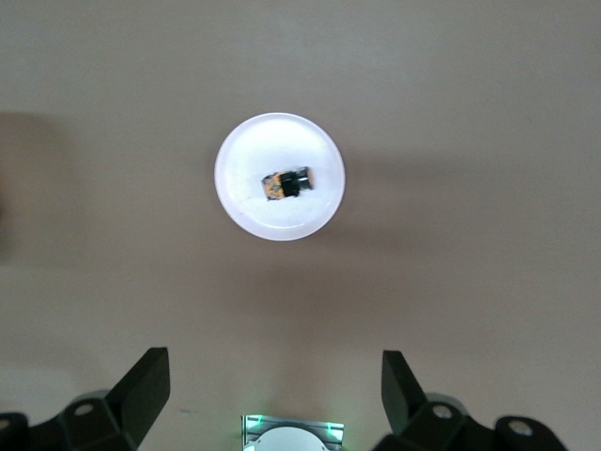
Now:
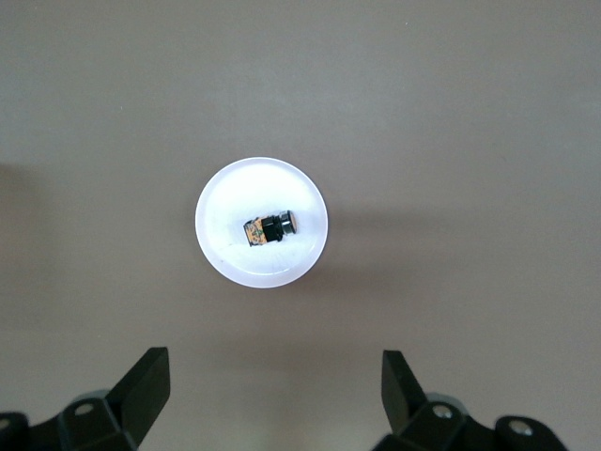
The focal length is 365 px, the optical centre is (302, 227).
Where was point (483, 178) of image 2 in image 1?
[504, 140]
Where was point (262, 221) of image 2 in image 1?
[280, 176]
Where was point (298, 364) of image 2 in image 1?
[310, 311]
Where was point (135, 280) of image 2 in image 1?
[159, 228]
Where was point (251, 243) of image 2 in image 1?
[268, 198]
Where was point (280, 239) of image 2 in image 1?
[297, 194]
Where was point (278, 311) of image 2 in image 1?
[293, 262]
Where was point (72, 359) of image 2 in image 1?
[105, 297]
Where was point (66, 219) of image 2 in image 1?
[93, 169]
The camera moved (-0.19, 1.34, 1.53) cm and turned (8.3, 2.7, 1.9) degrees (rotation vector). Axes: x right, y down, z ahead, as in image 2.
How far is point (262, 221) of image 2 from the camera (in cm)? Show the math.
Match in image 1: (280, 176)
Lens distortion: small
With the camera's turn undone = (280, 176) rotated by (-8.3, -2.7, -1.9) degrees = (262, 230)
Parallax in y = 230 - 221 = 9 px, too small to triangulate
Depth: about 49.6 cm
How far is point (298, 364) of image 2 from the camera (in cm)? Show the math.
Match in image 1: (310, 311)
Lens distortion: small
With the camera's turn undone = (310, 311) rotated by (-8.3, -2.7, -1.9) degrees = (297, 369)
Parallax in y = 369 - 364 = 5 px, too small to triangulate
Depth: about 56.0 cm
